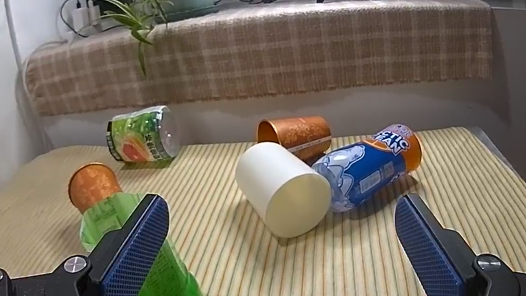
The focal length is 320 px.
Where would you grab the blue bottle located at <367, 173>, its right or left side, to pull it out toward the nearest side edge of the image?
right
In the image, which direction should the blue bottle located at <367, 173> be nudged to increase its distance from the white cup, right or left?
right
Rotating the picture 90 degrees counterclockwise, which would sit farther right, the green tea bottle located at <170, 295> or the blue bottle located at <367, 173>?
the green tea bottle
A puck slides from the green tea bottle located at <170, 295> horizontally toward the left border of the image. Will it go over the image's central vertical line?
no
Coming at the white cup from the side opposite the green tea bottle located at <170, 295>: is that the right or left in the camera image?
right
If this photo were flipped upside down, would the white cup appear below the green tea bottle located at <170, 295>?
yes
